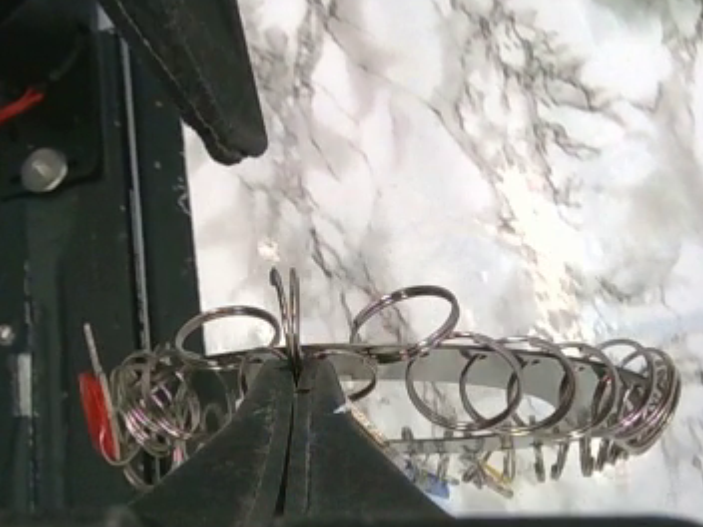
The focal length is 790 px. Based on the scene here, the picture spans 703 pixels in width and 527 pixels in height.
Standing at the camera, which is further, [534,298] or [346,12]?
[346,12]

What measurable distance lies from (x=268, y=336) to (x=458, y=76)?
0.175 m

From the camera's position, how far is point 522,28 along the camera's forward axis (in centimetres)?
43.5

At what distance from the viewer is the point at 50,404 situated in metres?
0.411

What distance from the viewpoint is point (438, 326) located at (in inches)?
15.04

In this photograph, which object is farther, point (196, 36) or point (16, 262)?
point (16, 262)

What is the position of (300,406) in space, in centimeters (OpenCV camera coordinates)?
(-0.8, 2.1, 11.6)

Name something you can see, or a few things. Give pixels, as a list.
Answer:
- keyring [488, 380]

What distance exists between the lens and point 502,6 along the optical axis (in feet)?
1.453

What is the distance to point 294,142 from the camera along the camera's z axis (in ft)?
1.444

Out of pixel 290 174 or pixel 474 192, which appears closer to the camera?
pixel 474 192

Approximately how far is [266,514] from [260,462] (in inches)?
0.58

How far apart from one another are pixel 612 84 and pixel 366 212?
144 millimetres

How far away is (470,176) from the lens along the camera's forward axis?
16.09 inches

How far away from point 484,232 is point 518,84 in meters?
0.088

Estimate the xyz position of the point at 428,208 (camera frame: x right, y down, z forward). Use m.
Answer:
(0.039, -0.028, 0.407)

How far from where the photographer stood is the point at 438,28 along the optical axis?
0.447 meters

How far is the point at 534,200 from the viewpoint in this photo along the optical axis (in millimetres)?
396
